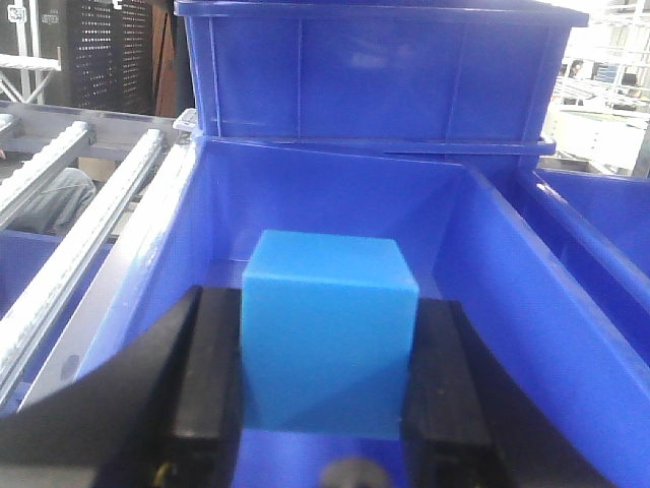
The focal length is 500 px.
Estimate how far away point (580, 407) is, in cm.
35.0
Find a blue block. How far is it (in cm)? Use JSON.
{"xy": [330, 300], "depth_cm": 9.7}
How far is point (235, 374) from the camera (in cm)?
9.4
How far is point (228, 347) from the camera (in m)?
0.096
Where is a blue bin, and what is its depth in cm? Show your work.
Location: (339, 71)
Endpoints: (193, 71), (557, 71)
Apparent span = 557 - 193 = 364 px
Actual span ≈ 42.3 cm
Depth = focal length * actual span / apparent span = 500 * 42.3 / 364 = 58.1 cm
